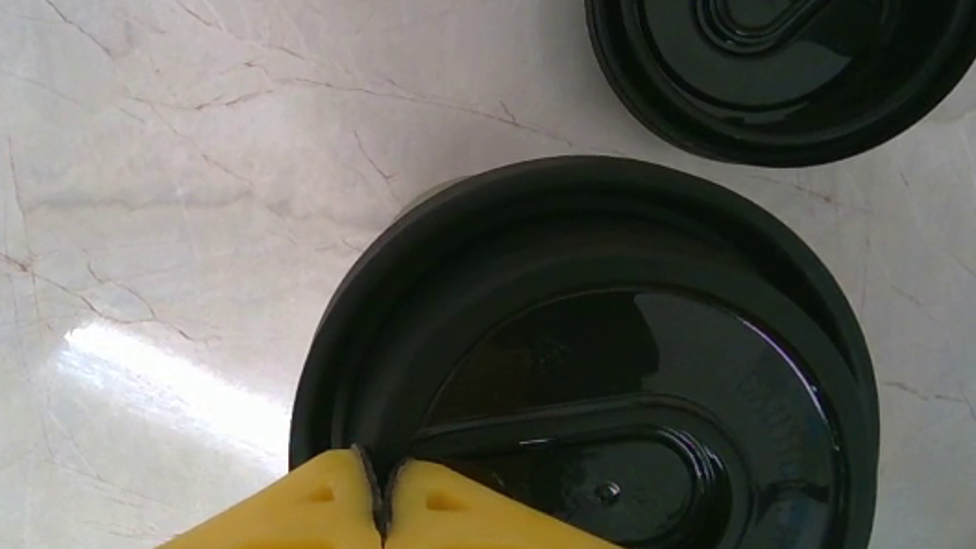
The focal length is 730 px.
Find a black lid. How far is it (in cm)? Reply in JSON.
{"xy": [596, 333], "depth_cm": 9.2}
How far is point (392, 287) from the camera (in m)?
0.101
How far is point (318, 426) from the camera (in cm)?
10.4
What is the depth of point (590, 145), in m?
0.208
